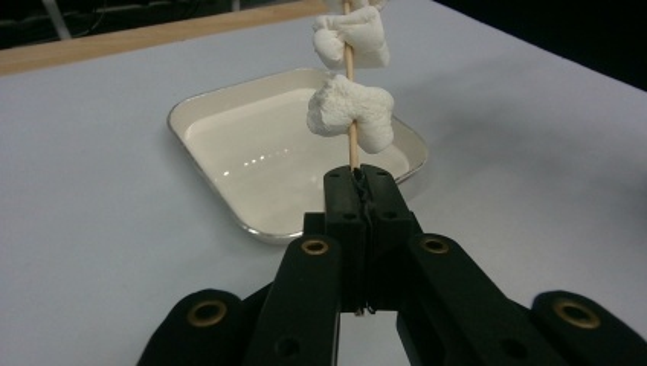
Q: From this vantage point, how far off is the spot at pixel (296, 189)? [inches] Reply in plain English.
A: The camera is separated from the spot at pixel (296, 189) by 8.7 in.
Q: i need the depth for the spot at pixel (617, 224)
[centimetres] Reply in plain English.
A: In camera coordinates, the spot at pixel (617, 224) has a depth of 23.7 cm.
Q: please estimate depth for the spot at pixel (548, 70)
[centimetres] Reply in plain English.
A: Measured from the camera, the spot at pixel (548, 70) is 40.2 cm away.
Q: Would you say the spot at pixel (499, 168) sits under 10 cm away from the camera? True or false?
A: False
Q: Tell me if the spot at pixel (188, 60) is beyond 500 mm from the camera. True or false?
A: False
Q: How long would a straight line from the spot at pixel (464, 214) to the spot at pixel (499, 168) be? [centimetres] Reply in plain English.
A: The actual distance between the spot at pixel (464, 214) and the spot at pixel (499, 168) is close to 6.8 cm.
